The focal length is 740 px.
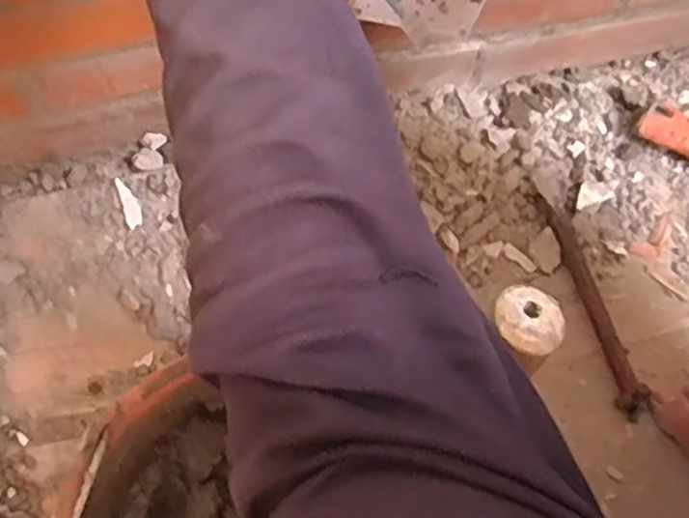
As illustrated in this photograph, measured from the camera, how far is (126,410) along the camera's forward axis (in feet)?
1.416

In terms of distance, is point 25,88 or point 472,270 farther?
point 472,270

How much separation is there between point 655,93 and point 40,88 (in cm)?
53.3

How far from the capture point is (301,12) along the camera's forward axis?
24.9 cm

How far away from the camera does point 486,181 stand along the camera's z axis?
2.128 ft

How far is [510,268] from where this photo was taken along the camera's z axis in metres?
0.632

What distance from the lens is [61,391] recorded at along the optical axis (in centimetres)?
60.8

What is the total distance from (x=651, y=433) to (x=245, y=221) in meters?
0.491

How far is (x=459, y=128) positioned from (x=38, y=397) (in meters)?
0.428

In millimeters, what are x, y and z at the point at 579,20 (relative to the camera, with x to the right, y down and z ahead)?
(201, -203, 628)

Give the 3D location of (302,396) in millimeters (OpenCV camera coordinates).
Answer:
(-12, 40, 216)

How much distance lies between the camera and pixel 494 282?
0.631 m

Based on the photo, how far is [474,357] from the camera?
9.95 inches

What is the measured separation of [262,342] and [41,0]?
35.5 centimetres

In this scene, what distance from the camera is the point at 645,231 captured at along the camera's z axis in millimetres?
644

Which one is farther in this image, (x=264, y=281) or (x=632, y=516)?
(x=632, y=516)

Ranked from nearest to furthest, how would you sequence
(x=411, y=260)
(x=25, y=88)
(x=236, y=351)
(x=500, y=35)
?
(x=236, y=351) → (x=411, y=260) → (x=25, y=88) → (x=500, y=35)

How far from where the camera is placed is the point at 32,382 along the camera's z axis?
0.609 meters

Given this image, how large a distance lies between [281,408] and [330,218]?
2.40 inches

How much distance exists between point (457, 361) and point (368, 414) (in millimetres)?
51

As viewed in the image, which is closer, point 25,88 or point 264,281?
point 264,281

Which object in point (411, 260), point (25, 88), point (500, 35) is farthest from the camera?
point (500, 35)

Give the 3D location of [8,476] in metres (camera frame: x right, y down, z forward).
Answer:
(-0.270, 0.175, 0.591)
